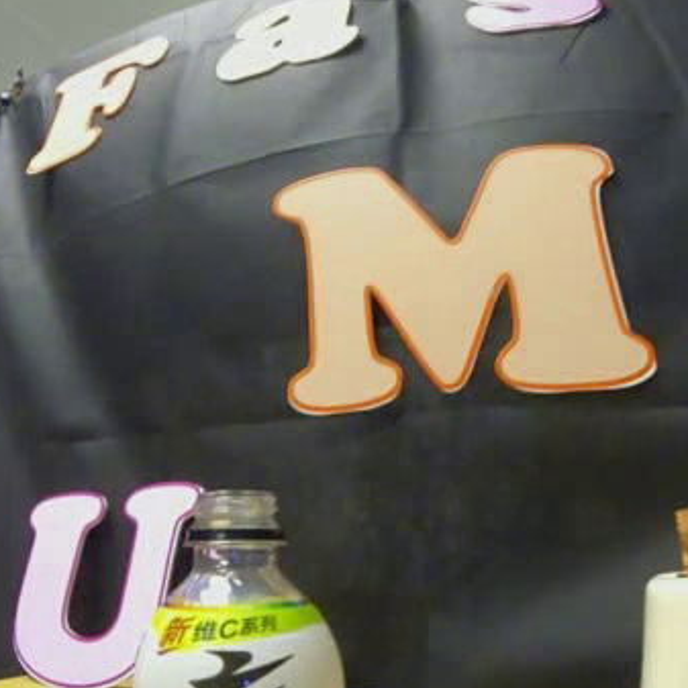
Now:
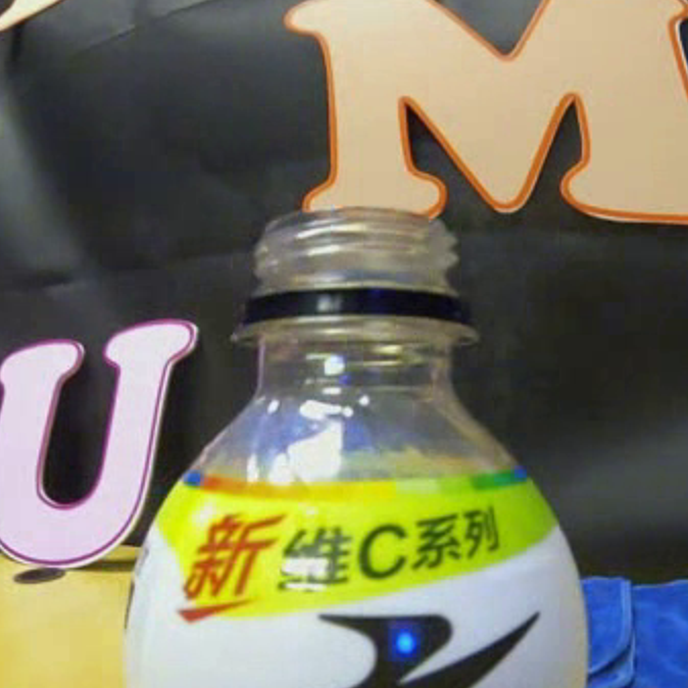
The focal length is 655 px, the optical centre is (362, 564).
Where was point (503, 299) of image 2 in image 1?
[451, 468]
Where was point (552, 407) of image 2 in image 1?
[494, 557]
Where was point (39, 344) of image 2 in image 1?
[67, 494]
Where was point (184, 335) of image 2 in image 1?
[192, 496]
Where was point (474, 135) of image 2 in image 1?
[424, 320]
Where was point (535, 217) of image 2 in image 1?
[476, 394]
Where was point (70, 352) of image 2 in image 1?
[94, 504]
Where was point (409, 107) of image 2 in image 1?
[372, 294]
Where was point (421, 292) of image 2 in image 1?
[259, 529]
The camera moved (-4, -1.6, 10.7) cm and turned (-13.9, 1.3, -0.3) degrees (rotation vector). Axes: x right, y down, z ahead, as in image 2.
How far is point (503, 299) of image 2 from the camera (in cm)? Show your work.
Same point in image 1: (451, 468)
Lens distortion: too large to triangulate
Depth by eye ≈ 48.7 cm
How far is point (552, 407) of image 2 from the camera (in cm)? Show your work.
Same point in image 1: (494, 557)
Lens distortion: too large to triangulate
Depth by eye ≈ 50.9 cm
